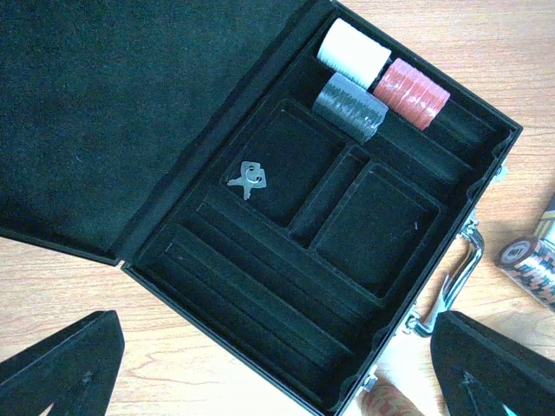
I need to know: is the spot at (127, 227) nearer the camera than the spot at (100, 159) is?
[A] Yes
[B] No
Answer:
B
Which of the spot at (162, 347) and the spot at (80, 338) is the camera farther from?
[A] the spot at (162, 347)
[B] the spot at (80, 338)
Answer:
A
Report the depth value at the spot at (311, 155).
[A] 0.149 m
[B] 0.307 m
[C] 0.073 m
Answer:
B
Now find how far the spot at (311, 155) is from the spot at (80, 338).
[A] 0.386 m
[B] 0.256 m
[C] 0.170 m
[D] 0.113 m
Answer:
B
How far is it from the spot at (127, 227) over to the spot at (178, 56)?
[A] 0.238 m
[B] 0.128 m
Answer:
B
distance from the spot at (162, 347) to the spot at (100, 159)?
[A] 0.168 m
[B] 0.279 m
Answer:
A
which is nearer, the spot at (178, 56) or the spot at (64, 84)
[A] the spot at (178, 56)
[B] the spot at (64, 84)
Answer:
B
